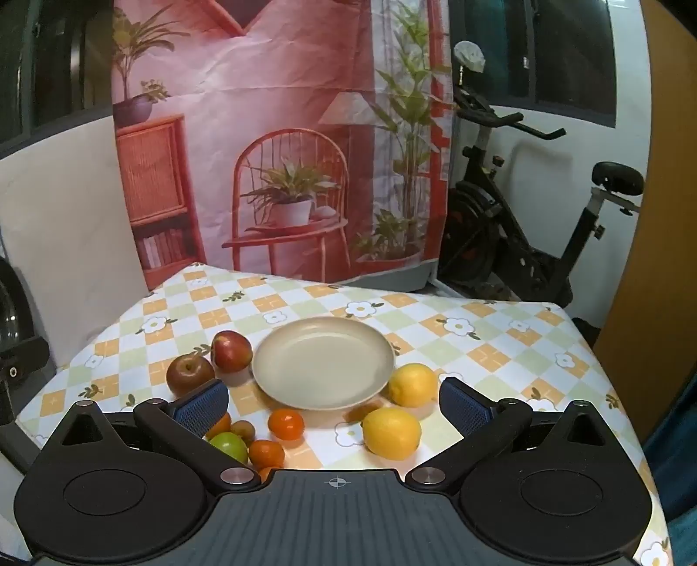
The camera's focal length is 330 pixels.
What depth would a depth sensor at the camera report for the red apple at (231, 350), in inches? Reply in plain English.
Along the camera's viewing axis, the red apple at (231, 350) is 16.8 inches out.
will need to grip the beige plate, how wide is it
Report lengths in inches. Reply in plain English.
From the image, the width of the beige plate is estimated at 7.7 inches.
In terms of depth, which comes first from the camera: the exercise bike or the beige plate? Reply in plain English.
For the exercise bike versus the beige plate, closer to the camera is the beige plate.
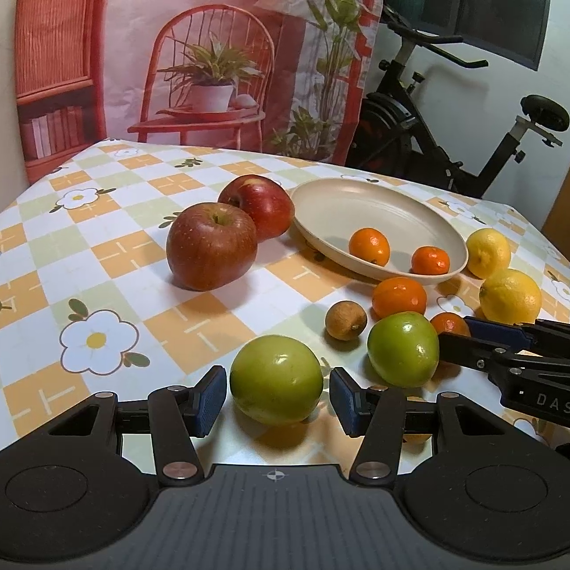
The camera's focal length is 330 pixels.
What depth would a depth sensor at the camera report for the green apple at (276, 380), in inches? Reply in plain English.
Along the camera's viewing axis, the green apple at (276, 380) is 5.5 inches out.
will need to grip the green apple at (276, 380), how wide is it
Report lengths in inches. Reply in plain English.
From the image, the width of the green apple at (276, 380) is estimated at 1.7 inches.
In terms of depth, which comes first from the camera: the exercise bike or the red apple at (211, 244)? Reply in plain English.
For the exercise bike versus the red apple at (211, 244), closer to the camera is the red apple.
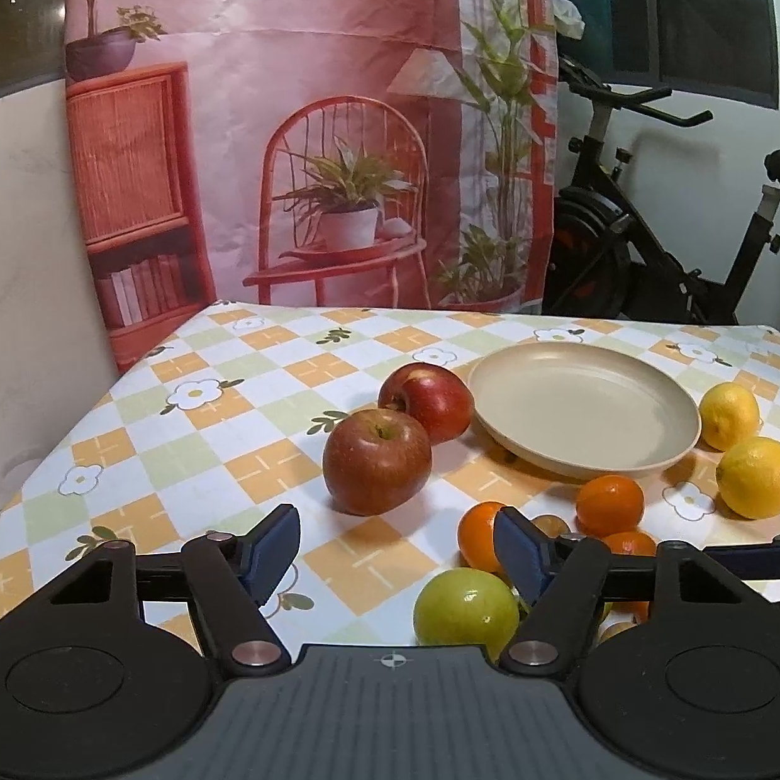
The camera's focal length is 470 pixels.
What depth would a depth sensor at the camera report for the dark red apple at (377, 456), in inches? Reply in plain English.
Along the camera's viewing axis, the dark red apple at (377, 456) is 10.3 inches out.
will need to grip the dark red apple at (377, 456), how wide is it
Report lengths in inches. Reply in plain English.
From the image, the width of the dark red apple at (377, 456) is estimated at 2.5 inches.
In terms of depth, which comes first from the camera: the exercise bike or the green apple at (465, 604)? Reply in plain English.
For the exercise bike versus the green apple at (465, 604), closer to the camera is the green apple.
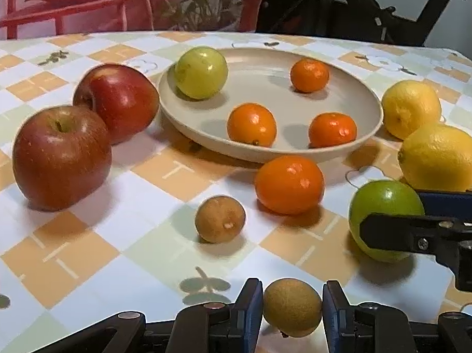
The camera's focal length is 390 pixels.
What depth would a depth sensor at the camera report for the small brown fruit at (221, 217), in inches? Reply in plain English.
Along the camera's viewing axis, the small brown fruit at (221, 217) is 8.3 inches out.
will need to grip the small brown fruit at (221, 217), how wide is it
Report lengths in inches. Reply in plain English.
From the image, the width of the small brown fruit at (221, 217) is estimated at 1.1 inches.
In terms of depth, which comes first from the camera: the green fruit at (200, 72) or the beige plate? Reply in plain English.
For the green fruit at (200, 72) versus the beige plate, closer to the camera is the green fruit.
